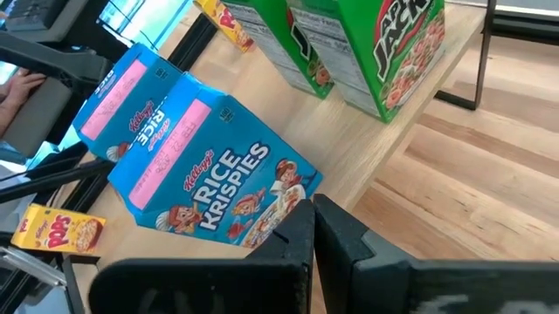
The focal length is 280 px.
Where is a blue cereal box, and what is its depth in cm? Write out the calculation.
Location: (210, 179)
Edges: (168, 231), (259, 120)
Size in the image = √((259 - 168)² + (231 - 120)²) = 144 px
Physical size ≈ 7.1 cm
Depth = focal length · physical size / size in the image = 280 · 7.1 / 144 = 13.8 cm
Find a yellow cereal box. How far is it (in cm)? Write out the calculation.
Location: (58, 230)
Edges: (54, 250), (62, 210)
Size in the image = √((62 - 54)² + (250 - 210)²) = 41 px
Physical size ≈ 7.4 cm
Depth = focal length · physical size / size in the image = 280 · 7.4 / 41 = 50.5 cm
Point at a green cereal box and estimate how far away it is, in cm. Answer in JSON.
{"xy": [376, 37], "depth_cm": 14.9}
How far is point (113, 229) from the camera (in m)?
0.57
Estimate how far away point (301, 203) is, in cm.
9.4
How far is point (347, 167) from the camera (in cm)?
21.7
